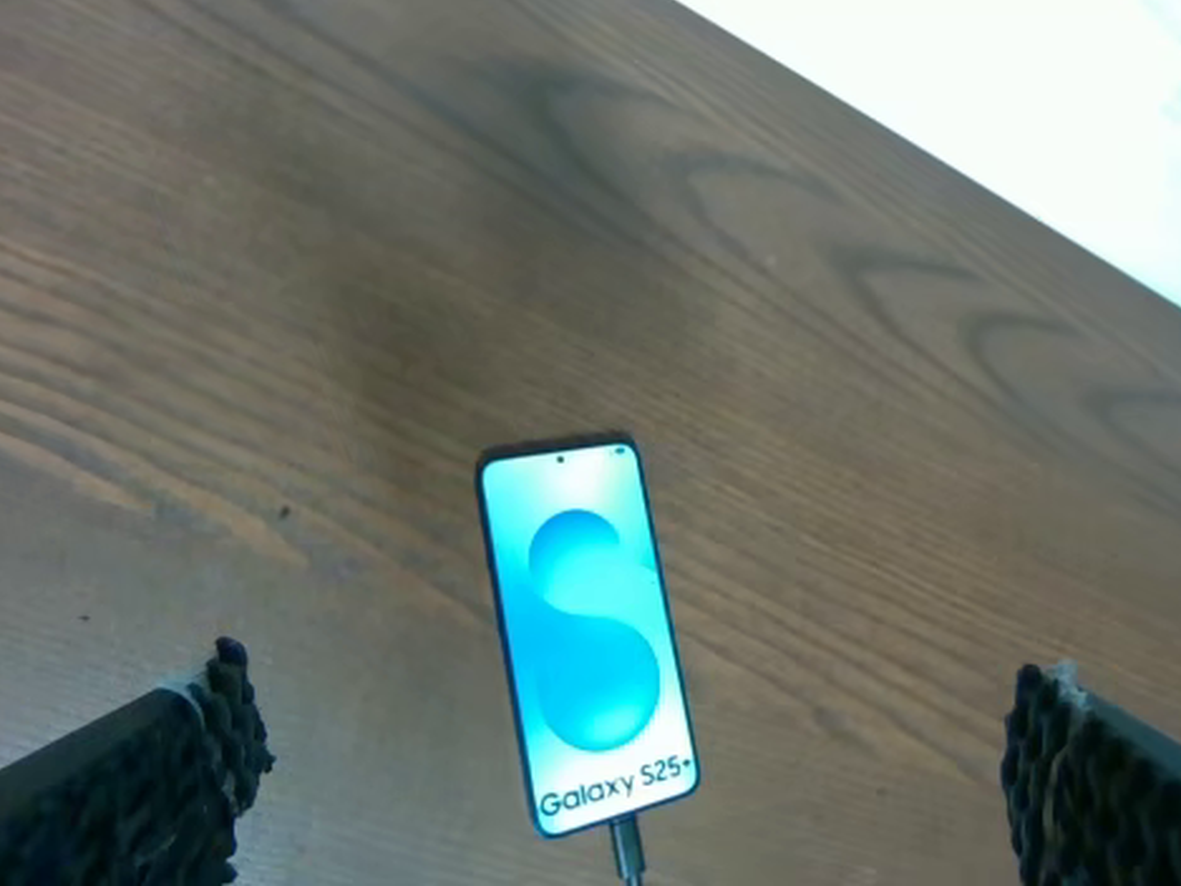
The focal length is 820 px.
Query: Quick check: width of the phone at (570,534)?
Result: About 7.4 cm.
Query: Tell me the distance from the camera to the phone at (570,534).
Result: About 35.4 cm.
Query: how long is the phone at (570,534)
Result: About 15.9 cm.
